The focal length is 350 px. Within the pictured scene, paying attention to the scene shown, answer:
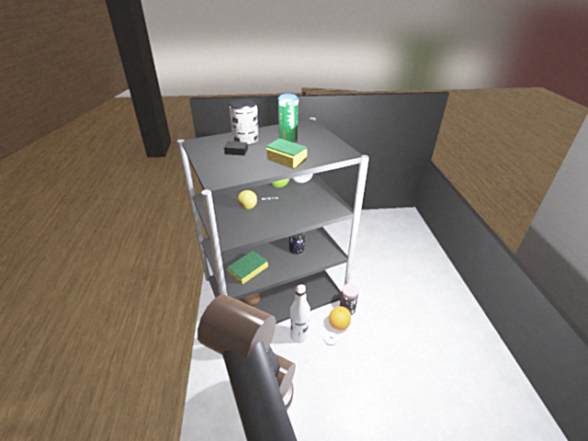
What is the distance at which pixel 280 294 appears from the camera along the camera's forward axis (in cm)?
131.0

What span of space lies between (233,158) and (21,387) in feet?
5.466

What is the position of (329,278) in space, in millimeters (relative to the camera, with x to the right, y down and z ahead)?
(138, 227, 1375)

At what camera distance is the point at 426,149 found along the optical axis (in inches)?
63.07

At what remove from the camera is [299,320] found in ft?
3.572

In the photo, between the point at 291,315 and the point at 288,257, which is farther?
the point at 288,257

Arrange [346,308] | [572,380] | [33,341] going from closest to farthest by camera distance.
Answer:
[572,380]
[346,308]
[33,341]

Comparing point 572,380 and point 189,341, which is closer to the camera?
point 572,380

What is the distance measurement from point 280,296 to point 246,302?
13.8cm

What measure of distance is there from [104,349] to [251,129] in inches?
60.74

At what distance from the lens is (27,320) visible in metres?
1.997

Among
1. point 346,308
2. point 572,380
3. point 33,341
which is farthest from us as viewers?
point 33,341

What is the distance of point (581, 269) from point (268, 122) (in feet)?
4.533

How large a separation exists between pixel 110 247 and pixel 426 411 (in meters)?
2.270

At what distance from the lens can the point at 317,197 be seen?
1148mm

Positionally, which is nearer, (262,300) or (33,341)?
(262,300)

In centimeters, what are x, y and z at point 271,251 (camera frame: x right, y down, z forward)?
(-7.8, 10.6, 121.8)

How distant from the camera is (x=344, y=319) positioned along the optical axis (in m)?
1.162

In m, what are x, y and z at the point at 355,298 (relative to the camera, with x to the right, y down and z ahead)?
(0.207, 0.263, 1.198)

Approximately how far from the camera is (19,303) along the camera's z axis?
82.29 inches

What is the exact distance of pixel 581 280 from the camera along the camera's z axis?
55.34 inches

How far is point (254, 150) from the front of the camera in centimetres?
99.2

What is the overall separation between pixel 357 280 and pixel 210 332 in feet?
2.731
